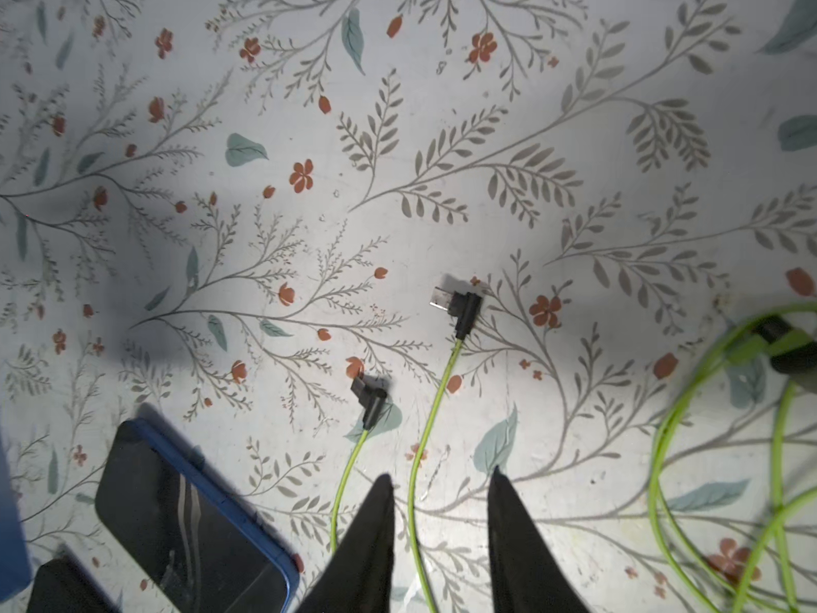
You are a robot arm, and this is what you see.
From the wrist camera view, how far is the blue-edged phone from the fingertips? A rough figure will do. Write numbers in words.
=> Nineteen centimetres.
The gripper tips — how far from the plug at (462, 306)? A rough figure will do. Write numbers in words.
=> Seven centimetres.
